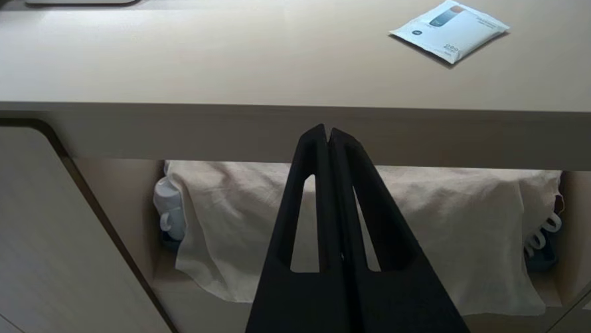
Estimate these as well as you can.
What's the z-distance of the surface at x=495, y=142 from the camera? 499 millimetres
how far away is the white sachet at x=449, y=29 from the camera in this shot 562 millimetres
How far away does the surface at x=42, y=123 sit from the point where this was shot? 531 millimetres
